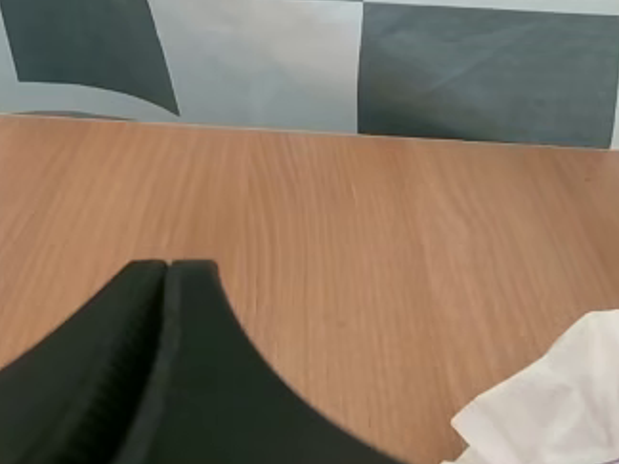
[request] What depth would a depth sensor at the camera report for the surface at (365, 18)?
1. 0.218m 2. 0.431m 3. 0.110m
[reply] 2
[request] How far back from the lens is the surface at (360, 132)?
1. 0.820m 2. 0.471m
[reply] 2
[request] Tell me if the surface at (589, 270) is beyond 0.56m from the camera.
1. Yes 2. No
[reply] 2
[request] the surface at (18, 105) further from lens than the surface at (448, 449)
1. Yes 2. No
[reply] 1
[request] i need the depth for the surface at (249, 58)
1. 0.146m 2. 0.795m 3. 0.452m 4. 0.256m
[reply] 3
[request] If I'm looking through this camera, how far away is the surface at (554, 405)?
1. 0.244m 2. 0.505m 3. 0.351m
[reply] 1
[request] Estimate the distance that separates the surface at (365, 18) and the surface at (554, 405).
1. 0.264m 2. 0.140m
[reply] 1
